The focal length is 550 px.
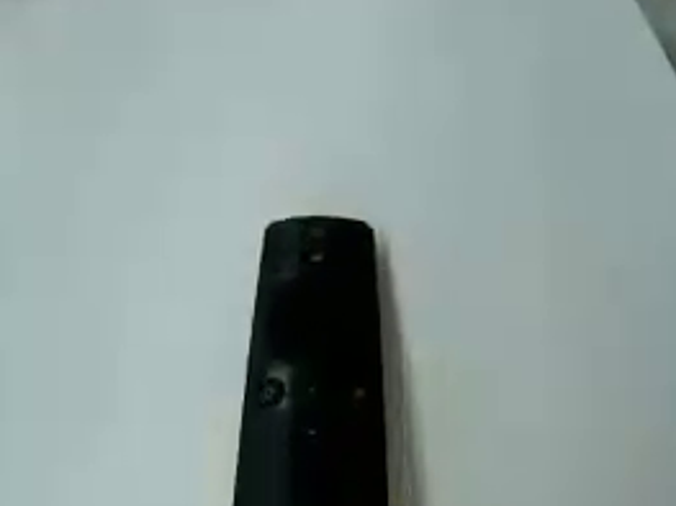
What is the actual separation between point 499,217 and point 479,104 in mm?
64

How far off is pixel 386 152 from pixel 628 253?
10.4 centimetres

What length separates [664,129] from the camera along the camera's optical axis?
211 millimetres

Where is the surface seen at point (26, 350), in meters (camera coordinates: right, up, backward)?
(-0.122, -0.038, -0.186)

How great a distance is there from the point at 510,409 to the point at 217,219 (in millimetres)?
130

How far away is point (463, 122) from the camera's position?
22.5 cm

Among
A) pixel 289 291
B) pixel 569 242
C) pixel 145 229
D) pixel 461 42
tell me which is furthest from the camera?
pixel 461 42

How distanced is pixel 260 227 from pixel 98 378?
8.3 cm

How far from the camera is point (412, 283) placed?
18.5 centimetres

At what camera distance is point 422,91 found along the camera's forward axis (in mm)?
239

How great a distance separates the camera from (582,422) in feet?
0.492

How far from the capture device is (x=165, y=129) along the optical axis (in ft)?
0.806

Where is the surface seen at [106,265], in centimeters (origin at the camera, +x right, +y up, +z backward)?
(-9.3, -0.5, -20.4)

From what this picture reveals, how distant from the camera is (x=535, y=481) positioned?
14.2 centimetres

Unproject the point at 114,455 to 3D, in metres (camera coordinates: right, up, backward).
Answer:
(-0.074, -0.067, -0.160)

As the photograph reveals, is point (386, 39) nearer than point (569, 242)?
No

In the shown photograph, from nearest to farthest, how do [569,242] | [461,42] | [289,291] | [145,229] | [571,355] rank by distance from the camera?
[289,291] → [571,355] → [569,242] → [145,229] → [461,42]

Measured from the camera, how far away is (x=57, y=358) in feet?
0.600

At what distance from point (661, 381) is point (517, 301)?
5.8 centimetres

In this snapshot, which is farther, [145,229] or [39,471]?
[145,229]

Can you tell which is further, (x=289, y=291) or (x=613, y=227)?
(x=613, y=227)

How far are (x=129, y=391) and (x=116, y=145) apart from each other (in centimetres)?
12.9

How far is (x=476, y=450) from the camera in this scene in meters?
0.150
